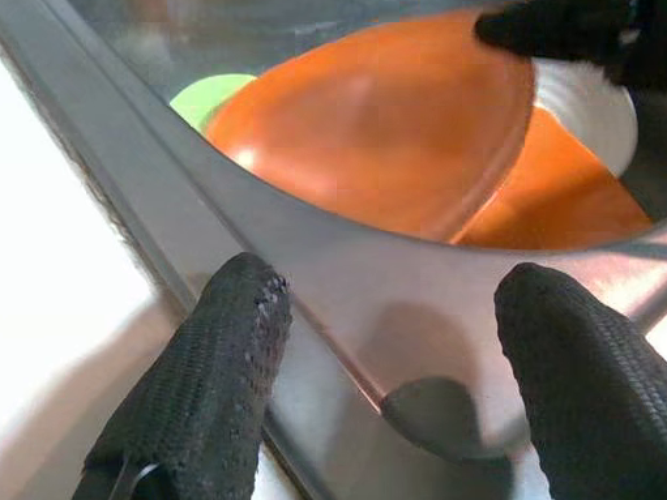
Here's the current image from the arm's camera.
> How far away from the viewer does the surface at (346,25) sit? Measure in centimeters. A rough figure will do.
49
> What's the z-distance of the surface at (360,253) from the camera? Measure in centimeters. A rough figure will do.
13
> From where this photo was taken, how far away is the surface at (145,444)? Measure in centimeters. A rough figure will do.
6
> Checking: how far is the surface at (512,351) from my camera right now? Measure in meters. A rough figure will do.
0.09
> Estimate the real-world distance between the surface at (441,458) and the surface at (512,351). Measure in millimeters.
24
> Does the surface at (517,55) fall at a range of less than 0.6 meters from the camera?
yes
